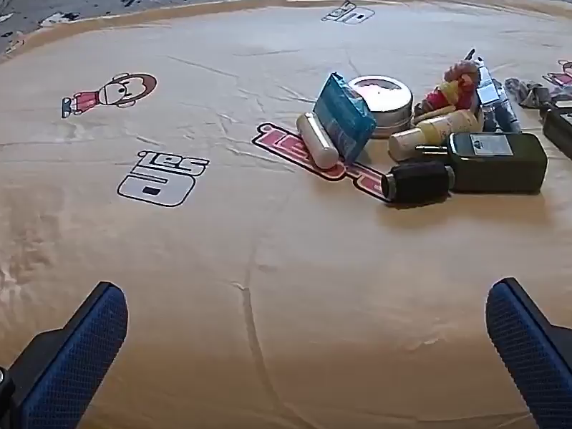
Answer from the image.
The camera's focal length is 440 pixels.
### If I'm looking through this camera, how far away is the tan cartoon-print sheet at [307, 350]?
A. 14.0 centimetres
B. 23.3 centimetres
B. 23.3 centimetres

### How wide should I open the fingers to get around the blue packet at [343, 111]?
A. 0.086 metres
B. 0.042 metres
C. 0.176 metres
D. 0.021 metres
B. 0.042 metres

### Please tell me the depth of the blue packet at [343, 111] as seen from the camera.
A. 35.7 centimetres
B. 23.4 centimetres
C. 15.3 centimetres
A. 35.7 centimetres

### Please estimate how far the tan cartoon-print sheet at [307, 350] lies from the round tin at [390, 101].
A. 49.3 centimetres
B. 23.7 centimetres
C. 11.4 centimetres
B. 23.7 centimetres

